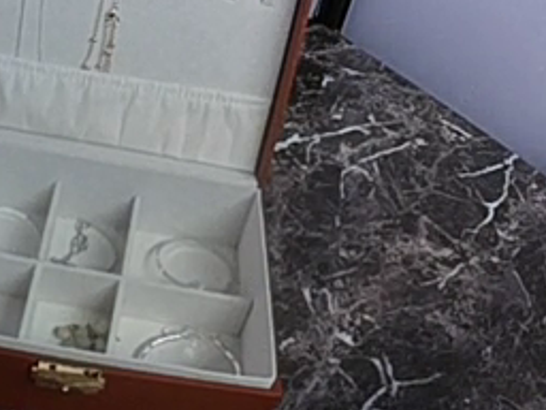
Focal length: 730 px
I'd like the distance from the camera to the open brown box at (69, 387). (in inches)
14.4 inches

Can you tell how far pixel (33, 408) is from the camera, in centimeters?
38.8 centimeters

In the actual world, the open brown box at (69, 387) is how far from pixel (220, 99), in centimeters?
22.8 centimeters

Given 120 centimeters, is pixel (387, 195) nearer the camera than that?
yep

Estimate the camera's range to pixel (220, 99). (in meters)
0.502 meters

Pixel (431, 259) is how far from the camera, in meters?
0.611 meters

